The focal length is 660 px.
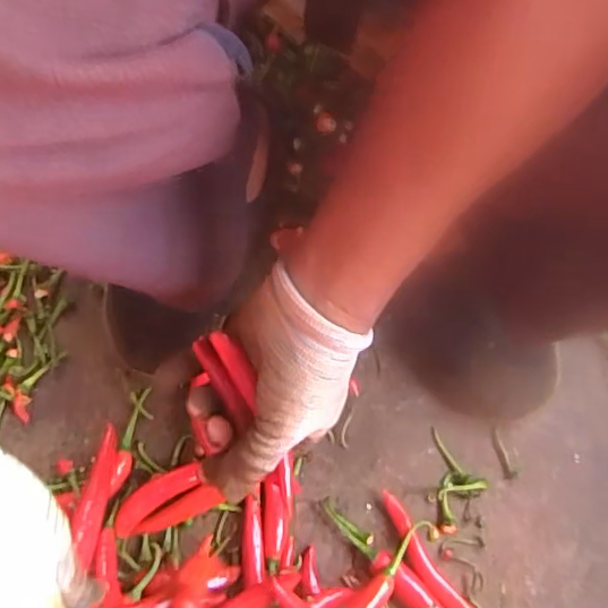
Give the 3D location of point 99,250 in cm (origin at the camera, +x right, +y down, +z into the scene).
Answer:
(-10.3, -2.7, 33.1)

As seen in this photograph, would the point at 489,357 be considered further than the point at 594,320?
Yes

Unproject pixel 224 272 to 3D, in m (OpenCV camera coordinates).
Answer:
(-0.052, -0.021, 0.435)

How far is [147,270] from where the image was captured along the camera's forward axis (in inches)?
14.51

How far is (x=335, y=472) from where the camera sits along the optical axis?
529 mm

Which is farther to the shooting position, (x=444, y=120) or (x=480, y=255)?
(x=480, y=255)

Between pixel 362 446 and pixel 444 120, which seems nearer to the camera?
pixel 444 120

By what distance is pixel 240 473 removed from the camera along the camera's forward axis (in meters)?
0.376

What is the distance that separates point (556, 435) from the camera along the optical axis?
1.753 feet

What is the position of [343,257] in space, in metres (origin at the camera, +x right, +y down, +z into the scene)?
(0.020, -0.023, 0.327)

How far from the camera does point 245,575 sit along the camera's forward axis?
19.20 inches

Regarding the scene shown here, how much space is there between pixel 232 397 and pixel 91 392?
192mm

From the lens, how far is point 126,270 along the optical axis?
0.355 metres

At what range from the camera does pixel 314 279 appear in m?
0.339

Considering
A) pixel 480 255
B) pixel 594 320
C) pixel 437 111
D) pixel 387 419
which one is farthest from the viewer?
pixel 387 419

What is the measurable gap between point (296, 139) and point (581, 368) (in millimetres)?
309

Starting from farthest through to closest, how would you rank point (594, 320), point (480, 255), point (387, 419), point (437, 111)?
1. point (387, 419)
2. point (480, 255)
3. point (594, 320)
4. point (437, 111)

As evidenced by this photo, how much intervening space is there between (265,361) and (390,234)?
10.4cm

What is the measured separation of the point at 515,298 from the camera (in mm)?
465

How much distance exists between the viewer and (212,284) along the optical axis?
16.56 inches

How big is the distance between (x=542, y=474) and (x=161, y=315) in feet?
1.076

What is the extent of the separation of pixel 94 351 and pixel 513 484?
0.359 m

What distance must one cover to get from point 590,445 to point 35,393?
45.4 cm
